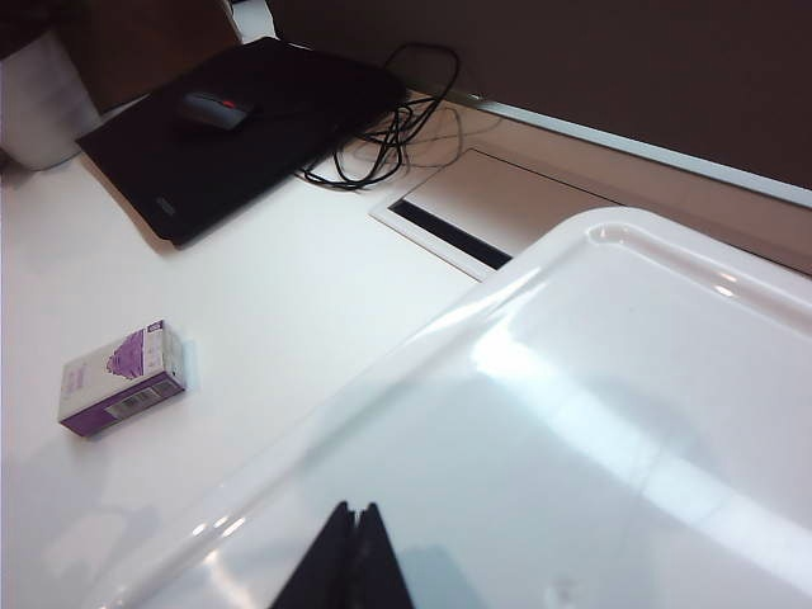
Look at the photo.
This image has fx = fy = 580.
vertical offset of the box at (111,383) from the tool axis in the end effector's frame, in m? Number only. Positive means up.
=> -0.152
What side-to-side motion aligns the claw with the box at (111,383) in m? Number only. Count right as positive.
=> -0.186
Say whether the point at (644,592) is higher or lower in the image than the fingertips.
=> lower
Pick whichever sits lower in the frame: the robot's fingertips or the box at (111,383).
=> the robot's fingertips
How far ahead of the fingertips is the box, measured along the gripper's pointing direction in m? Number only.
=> 0.218
